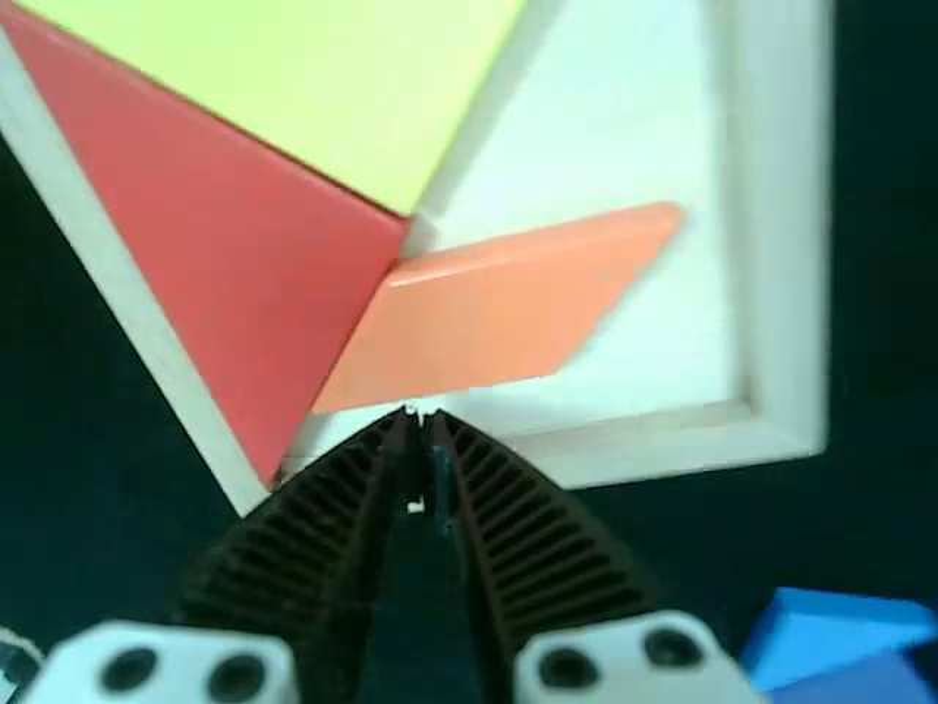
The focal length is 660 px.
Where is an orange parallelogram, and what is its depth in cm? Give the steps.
Position in the image: (499, 308)
Opposite edges: (482, 242), (513, 380)
Apparent size = √((513 − 482)² + (380 − 242)²) = 141 px
Physical size ≈ 2.9 cm
Distance = focal length × physical size / apparent size = 660 × 2.9 / 141 = 13.6 cm
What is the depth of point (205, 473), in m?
0.157
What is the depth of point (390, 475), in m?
0.116
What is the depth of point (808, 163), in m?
0.109
